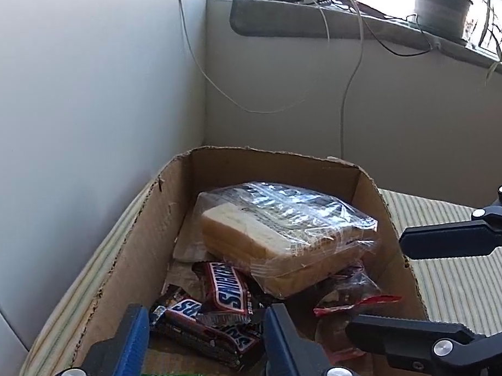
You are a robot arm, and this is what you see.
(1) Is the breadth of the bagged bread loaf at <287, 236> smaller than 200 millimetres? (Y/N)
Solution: Y
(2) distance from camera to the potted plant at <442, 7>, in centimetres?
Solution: Approx. 44.9 centimetres
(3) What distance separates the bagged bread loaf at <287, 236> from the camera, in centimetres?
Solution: Approx. 18.9 centimetres
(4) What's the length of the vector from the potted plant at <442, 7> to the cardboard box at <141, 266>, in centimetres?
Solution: Approx. 74.8 centimetres
